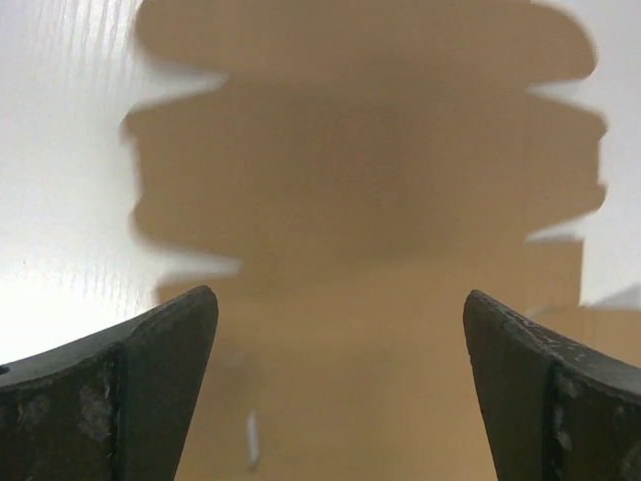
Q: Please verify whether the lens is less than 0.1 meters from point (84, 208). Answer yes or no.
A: no
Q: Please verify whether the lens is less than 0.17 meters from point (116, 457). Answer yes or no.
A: yes
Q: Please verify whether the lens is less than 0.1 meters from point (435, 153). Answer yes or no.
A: no
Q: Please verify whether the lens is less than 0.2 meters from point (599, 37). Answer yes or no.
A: no
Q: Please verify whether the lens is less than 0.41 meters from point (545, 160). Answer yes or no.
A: yes
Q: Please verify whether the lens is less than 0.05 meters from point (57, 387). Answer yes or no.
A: no
